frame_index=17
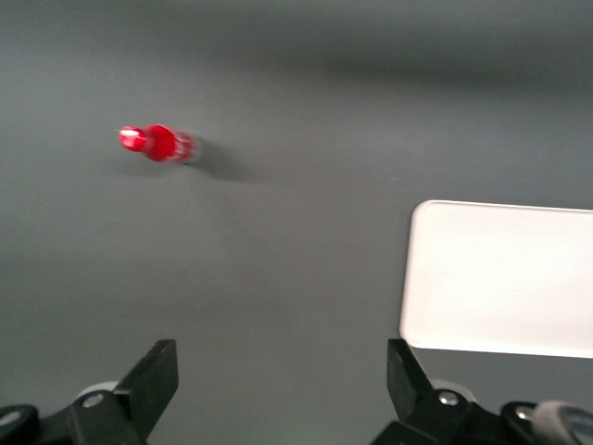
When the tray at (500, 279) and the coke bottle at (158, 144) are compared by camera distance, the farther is the tray.
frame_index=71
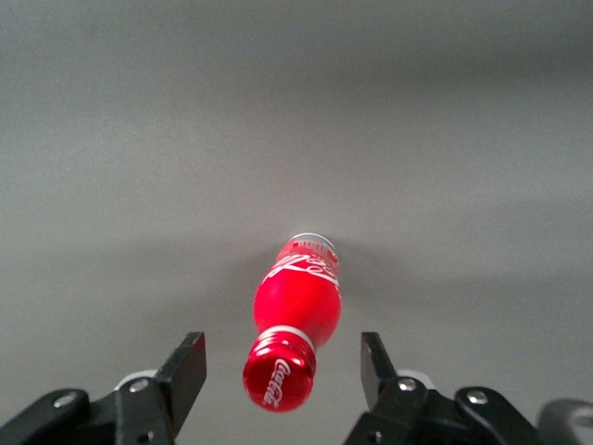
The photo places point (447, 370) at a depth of 33.3 cm.
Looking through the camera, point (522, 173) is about 30.4 cm away.
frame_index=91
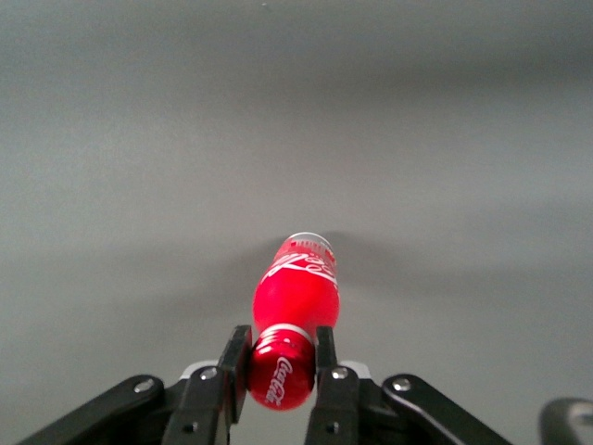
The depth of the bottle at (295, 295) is 18.1 cm.
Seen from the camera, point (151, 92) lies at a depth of 31.1 cm.
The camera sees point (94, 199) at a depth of 32.2 cm.
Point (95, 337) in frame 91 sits 33.7 cm from the camera.
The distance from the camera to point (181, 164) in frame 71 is 31.4 cm.
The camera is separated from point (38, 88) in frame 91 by 31.3 cm.
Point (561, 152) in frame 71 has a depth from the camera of 29.9 cm.
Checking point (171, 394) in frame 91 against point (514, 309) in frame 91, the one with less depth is point (171, 394) in frame 91.
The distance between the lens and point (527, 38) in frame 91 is 29.6 cm.
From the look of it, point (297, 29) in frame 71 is 29.2 cm from the camera.
